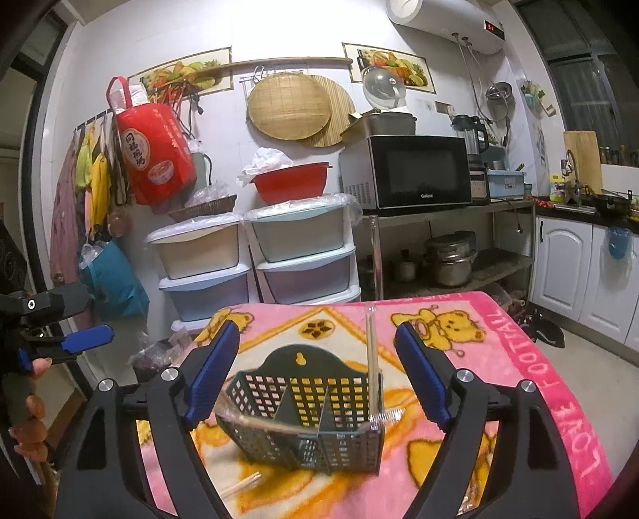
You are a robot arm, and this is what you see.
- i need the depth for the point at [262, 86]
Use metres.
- 0.896 metres
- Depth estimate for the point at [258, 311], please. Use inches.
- 27.8 inches
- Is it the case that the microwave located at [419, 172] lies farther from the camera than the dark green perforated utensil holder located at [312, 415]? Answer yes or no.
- yes
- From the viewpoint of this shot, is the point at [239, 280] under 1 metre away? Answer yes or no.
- yes
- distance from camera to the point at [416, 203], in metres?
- 0.785 metres
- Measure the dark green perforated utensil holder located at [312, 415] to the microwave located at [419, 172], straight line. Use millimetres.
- 795 millimetres
